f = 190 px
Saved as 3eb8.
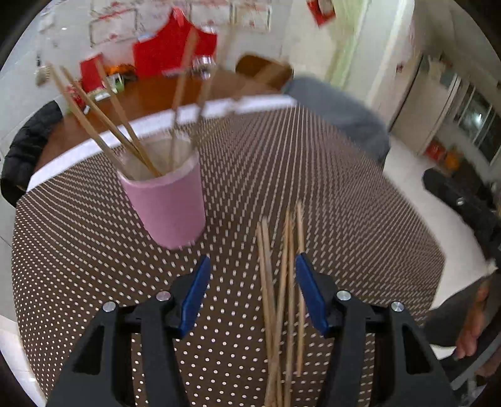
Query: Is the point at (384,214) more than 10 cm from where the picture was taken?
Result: Yes
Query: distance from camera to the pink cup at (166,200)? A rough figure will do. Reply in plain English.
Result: I'd say 15 cm.
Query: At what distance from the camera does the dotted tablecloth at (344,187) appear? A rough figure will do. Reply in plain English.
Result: Estimated at 30 cm.
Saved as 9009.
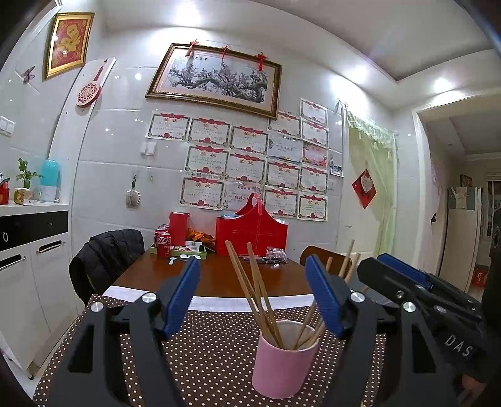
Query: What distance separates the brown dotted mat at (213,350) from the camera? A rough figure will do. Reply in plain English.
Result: 28 cm or so.
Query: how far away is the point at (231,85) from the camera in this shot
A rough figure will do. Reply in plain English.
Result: Maybe 122 cm.
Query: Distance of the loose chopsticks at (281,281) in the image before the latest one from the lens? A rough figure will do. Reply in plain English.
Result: 20 cm.
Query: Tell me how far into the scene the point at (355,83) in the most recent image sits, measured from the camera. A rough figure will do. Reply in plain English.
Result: Around 164 cm.
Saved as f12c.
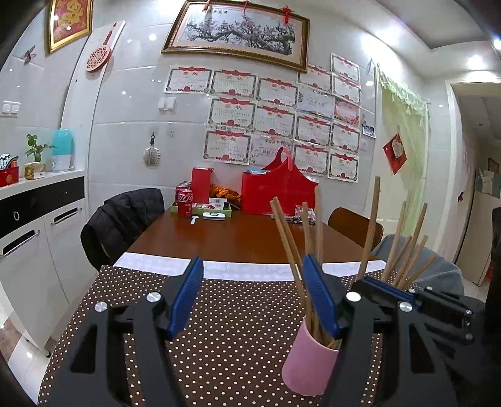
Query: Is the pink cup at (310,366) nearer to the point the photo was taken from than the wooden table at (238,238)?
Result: Yes
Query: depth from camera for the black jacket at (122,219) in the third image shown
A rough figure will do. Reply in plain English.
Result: It's about 58 cm away.
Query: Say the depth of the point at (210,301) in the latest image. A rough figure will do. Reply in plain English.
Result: Its depth is about 33 cm.
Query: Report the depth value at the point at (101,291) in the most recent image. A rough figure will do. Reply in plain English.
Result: Roughly 26 cm.
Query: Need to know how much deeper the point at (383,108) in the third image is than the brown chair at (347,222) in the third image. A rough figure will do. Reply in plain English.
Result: by 21 cm
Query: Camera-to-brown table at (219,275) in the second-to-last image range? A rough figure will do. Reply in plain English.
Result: 72 cm.
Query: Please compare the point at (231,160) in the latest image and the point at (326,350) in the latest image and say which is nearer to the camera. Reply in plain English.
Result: It's the point at (326,350) in the latest image.
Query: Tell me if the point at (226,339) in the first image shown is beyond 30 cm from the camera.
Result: No
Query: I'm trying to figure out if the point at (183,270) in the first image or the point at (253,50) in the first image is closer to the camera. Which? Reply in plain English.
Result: That's the point at (183,270) in the first image.
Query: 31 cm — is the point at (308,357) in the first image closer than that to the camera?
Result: Yes
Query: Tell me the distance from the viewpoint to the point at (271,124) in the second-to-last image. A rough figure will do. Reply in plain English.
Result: Close to 133 cm.
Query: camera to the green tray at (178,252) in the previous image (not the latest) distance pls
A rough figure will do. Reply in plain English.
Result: It's 89 cm away.
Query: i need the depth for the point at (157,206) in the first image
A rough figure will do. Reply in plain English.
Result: Roughly 15 cm.
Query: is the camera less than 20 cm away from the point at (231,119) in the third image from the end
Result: No
